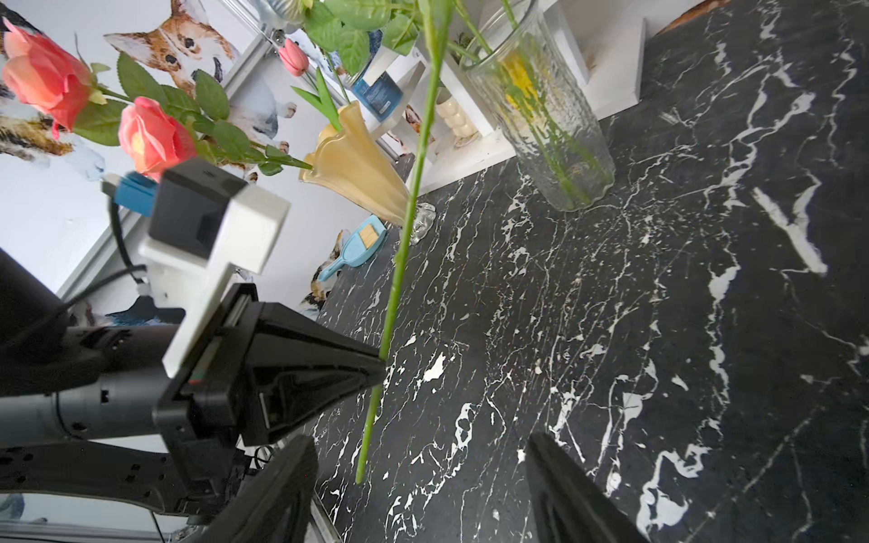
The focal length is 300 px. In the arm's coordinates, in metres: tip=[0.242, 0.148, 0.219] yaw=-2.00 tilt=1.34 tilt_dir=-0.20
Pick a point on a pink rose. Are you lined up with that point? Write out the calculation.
Pink rose: at (155, 138)
Spot straight below the gripper: (631, 532)
Error right in the picture ≈ -0.198 m
Error up in the picture ≈ 0.253 m
Picture right, in the arm's axes = (cos(yaw), sin(yaw)) = (cos(-2.00), sin(-2.00)) = (-0.416, -0.909)
Picture up, in the arm's axes = (-sin(yaw), cos(yaw)) = (0.909, -0.416)
Move = error right · picture right + error up · picture up = -0.198 · (-0.416, -0.909) + 0.253 · (0.909, -0.416) = (0.312, 0.075) m
Target = tip + move = (0.242, 0.148) + (0.312, 0.075) = (0.554, 0.223) m
Distance to move = √(0.312² + 0.075²) = 0.321 m
Lined up (within 0.02 m)? 0.321 ≥ 0.02, so no
